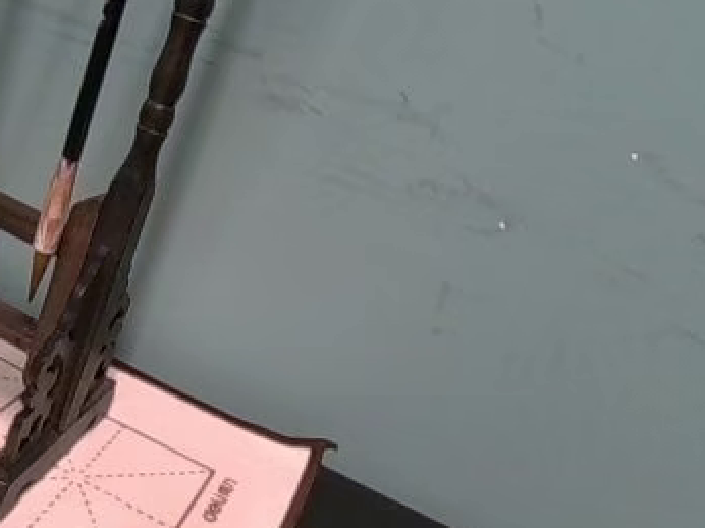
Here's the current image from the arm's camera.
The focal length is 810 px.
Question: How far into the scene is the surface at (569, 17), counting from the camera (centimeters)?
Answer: 36.8 cm.

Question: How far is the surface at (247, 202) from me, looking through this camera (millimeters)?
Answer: 406 mm.

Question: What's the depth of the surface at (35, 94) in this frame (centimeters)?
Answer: 40.7 cm.

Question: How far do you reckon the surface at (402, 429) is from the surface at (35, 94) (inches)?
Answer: 10.2 in.

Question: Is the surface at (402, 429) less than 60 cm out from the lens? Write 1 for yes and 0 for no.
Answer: 1

